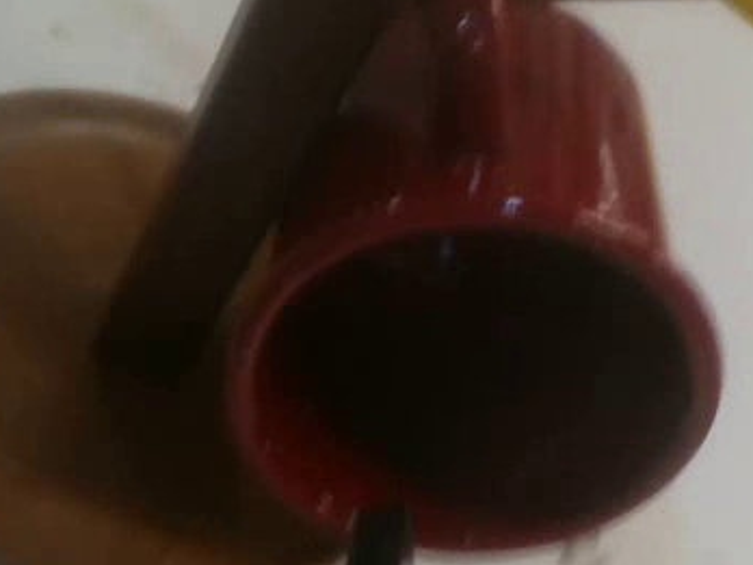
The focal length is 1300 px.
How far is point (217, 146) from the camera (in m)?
0.262
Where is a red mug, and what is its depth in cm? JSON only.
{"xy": [472, 343], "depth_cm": 32.5}
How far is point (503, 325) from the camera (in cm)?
32.5
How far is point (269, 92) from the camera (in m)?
0.252
